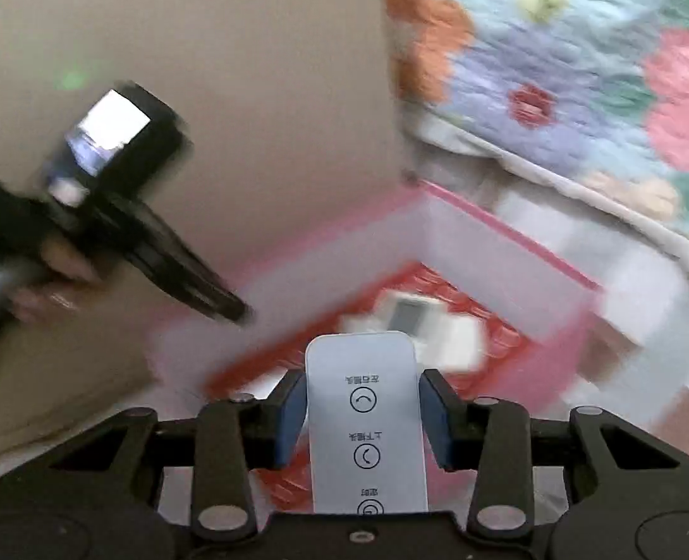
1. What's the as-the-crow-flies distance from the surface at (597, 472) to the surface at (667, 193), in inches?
approximately 15.0 inches
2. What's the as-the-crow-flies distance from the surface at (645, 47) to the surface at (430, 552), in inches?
approximately 16.6 inches
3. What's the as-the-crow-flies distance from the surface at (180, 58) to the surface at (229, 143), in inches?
approximately 3.6 inches
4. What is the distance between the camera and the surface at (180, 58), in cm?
approximately 31.5 centimetres
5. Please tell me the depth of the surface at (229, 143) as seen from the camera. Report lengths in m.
approximately 0.386 metres
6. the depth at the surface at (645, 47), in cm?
approximately 30.6 centimetres
